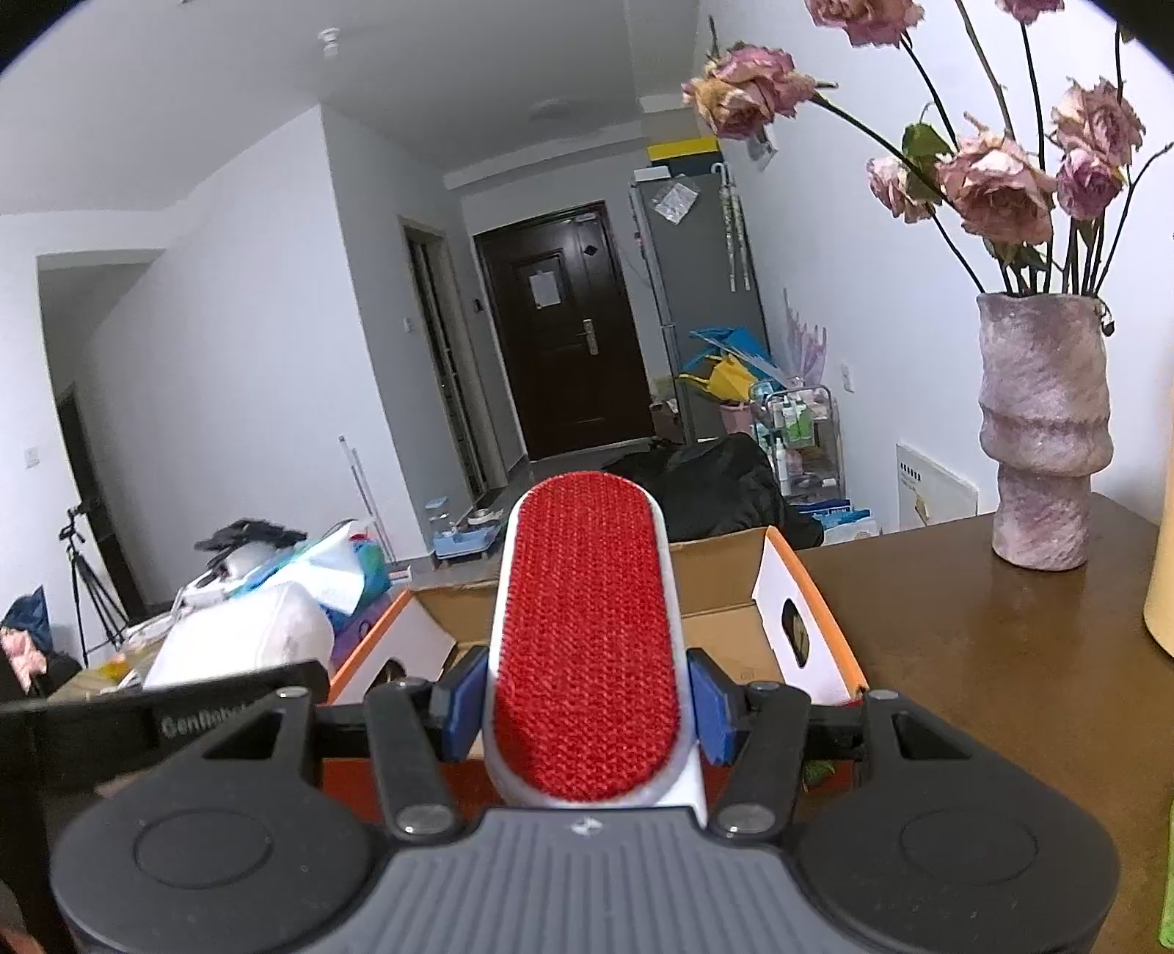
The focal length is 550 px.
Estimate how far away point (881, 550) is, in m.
0.485
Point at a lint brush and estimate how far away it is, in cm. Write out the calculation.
Pixel: (588, 639)
Endpoints: (490, 641), (683, 638)
Size in pixels = √((683 − 490)² + (641 − 638)²) = 193 px
Real size ≈ 4.7 cm
Distance = focal length × real size / size in pixels = 550 × 4.7 / 193 = 13.4 cm
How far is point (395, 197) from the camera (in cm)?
288.1
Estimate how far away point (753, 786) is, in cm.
6.4
